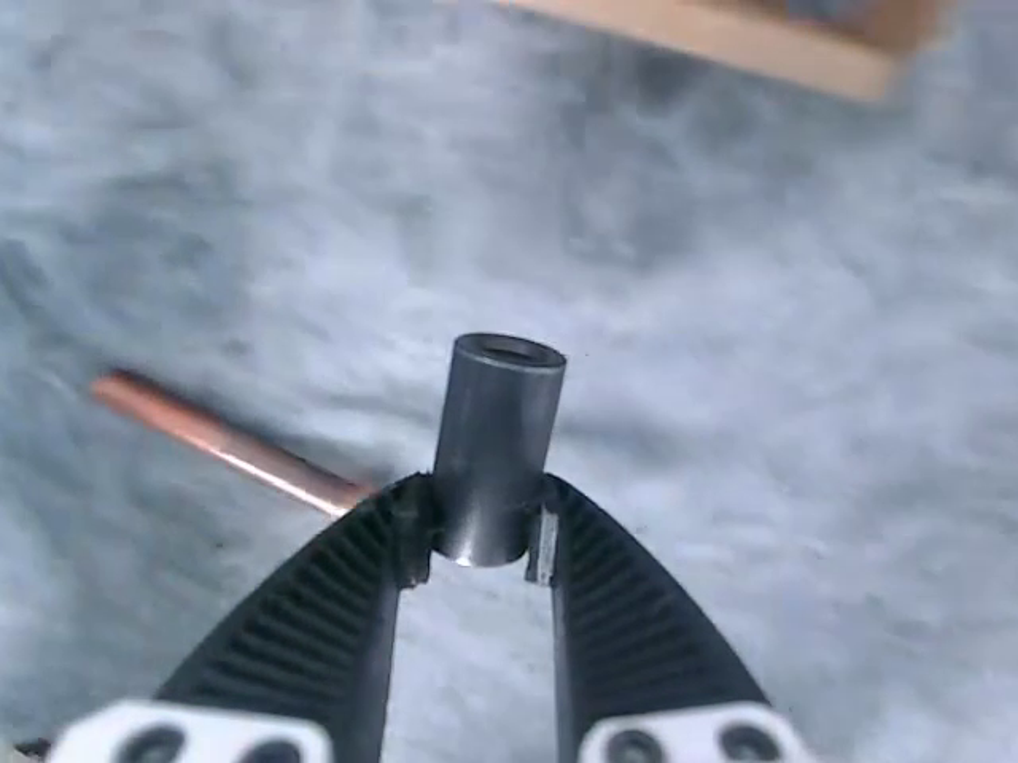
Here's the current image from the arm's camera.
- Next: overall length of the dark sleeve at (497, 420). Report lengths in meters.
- Maybe 0.038 m.
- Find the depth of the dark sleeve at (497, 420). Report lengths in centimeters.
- About 10.9 cm from the camera.
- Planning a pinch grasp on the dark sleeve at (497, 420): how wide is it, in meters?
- Close to 0.017 m.
